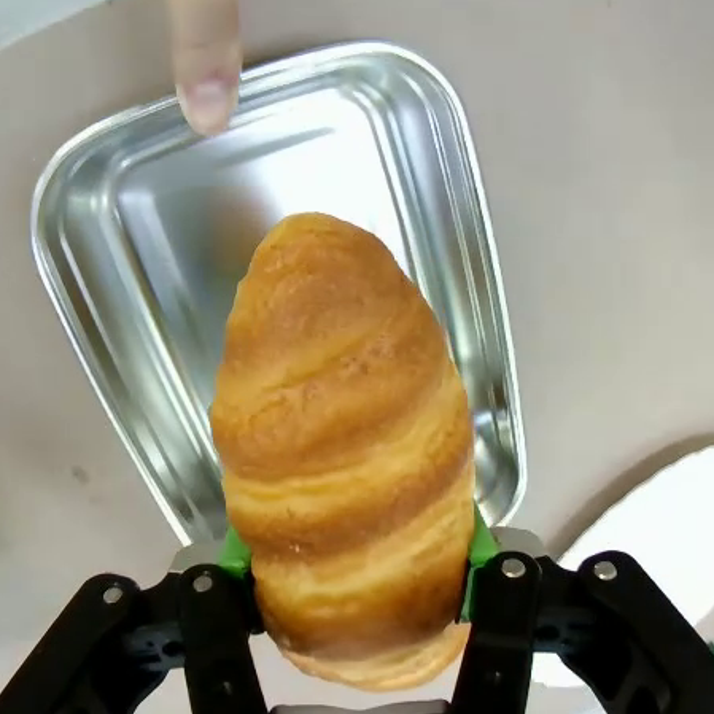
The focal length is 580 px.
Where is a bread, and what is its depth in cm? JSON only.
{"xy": [344, 420], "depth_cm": 9.8}
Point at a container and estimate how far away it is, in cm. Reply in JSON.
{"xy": [442, 164], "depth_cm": 16.6}
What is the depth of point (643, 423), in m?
0.28
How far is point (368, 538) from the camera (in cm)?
10.1
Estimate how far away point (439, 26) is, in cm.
18.7
